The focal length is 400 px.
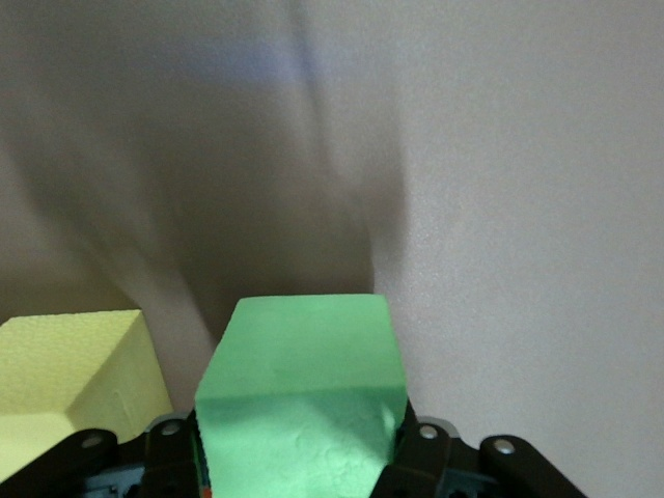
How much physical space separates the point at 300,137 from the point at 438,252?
73 mm

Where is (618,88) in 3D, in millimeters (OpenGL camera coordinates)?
(102, 59, -144)

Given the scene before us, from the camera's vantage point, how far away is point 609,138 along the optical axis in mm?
151

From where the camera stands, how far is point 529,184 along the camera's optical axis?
0.515ft

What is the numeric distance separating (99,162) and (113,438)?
9.7cm

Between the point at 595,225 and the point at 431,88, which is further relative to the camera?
the point at 595,225

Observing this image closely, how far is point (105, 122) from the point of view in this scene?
14.3cm

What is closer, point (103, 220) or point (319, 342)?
point (319, 342)

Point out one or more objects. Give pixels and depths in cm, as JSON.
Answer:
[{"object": "green block", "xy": [302, 398], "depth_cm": 11.0}]

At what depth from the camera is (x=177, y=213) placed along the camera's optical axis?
0.16 meters

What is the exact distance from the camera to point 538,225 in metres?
0.16

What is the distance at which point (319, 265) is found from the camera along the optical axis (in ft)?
0.55

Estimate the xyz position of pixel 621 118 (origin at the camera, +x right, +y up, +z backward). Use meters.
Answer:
(0.107, 0.050, -0.148)

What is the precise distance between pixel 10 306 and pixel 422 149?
0.18 m

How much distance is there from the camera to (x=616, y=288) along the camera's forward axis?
0.18 metres

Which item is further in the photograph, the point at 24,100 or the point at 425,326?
the point at 425,326

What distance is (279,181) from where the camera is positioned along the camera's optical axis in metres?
0.15

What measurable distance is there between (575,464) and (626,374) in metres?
0.07
